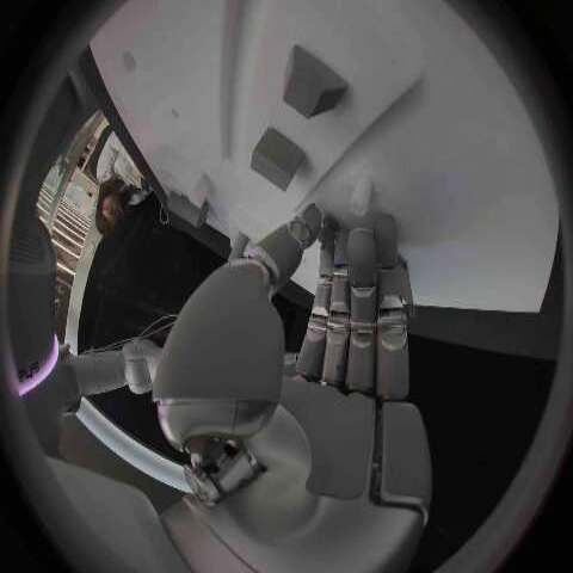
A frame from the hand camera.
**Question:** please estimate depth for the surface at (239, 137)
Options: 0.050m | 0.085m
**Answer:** 0.085m

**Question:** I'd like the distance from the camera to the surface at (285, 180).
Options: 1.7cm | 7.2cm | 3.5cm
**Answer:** 7.2cm

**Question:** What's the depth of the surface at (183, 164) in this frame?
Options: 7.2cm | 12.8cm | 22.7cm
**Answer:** 12.8cm

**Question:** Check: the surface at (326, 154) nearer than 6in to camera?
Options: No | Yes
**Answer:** Yes

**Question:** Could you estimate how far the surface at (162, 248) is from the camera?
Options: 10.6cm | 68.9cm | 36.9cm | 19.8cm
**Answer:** 68.9cm

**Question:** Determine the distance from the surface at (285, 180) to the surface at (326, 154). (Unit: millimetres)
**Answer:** 22mm.

